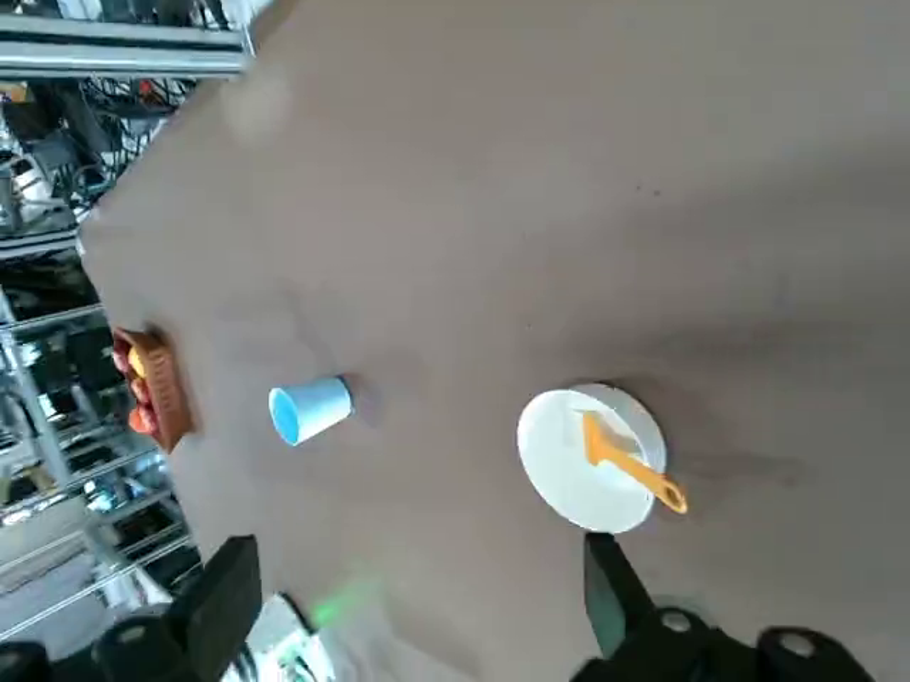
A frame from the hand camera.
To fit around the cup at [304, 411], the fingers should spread 65 millimetres.
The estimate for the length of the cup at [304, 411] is 104 millimetres.
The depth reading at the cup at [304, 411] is 662 millimetres.
